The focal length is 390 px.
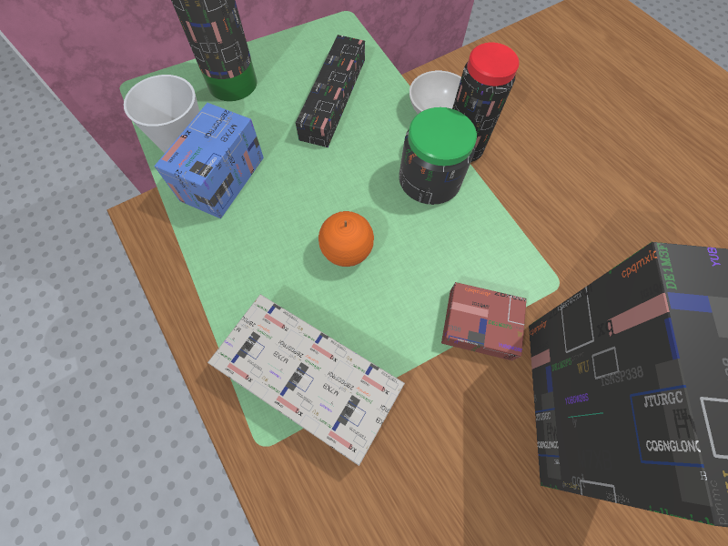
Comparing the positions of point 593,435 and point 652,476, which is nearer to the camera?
point 652,476

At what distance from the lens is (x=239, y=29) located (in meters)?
0.529

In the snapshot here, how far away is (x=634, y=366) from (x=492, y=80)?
32.2cm

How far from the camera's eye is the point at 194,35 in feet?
1.661

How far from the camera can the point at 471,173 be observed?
555 millimetres

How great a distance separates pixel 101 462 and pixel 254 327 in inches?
42.15

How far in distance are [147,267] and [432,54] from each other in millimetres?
978

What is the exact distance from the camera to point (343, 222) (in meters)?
0.449

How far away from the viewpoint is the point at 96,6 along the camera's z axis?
23.56 inches

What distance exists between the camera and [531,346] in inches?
17.83

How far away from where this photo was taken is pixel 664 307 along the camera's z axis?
255 millimetres

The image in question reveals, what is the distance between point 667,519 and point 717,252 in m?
0.293

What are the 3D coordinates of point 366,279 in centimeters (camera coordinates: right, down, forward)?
(0.3, 0.8, 48.8)

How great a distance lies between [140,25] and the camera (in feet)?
2.135

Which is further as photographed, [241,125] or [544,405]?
[241,125]

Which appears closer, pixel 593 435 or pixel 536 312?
pixel 593 435

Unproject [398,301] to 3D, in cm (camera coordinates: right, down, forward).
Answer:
(4.1, 3.5, 47.7)
